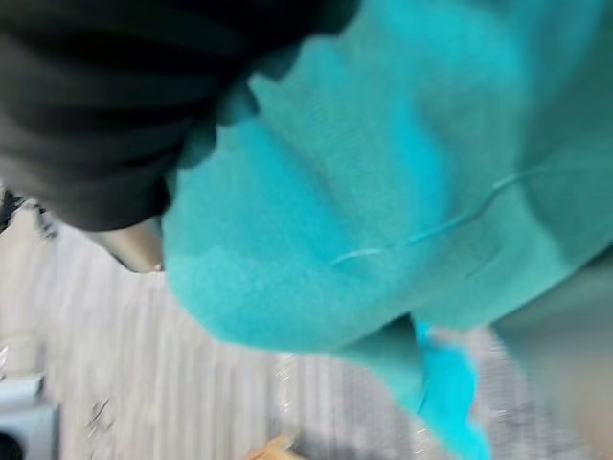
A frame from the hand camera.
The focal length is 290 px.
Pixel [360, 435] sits 76 cm from the camera.
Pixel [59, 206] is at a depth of 9 cm.
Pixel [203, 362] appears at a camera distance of 106 cm.
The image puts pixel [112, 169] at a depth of 8 cm.
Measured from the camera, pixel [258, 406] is 93 cm away.
